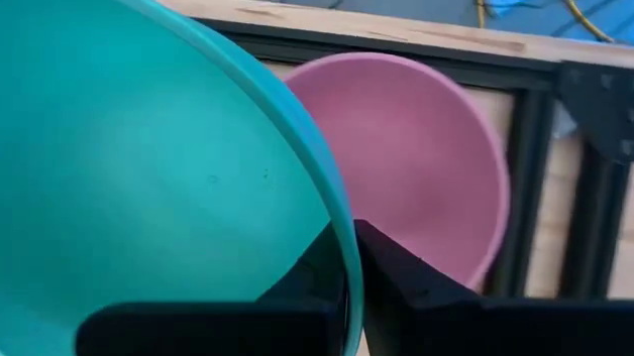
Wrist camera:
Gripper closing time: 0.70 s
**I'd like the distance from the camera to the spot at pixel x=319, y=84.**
210 millimeters

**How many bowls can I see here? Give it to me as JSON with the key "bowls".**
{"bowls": 2}

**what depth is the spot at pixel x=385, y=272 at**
69 millimeters

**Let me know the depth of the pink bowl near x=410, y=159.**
238 millimeters

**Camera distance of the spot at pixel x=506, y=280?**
236 millimeters

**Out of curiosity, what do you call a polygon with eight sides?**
An octagon

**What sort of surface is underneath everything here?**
It looks like a light wooden surface with black rails on it.

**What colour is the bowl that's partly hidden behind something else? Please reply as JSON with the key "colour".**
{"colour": "pink"}

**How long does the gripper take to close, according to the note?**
0.70 s

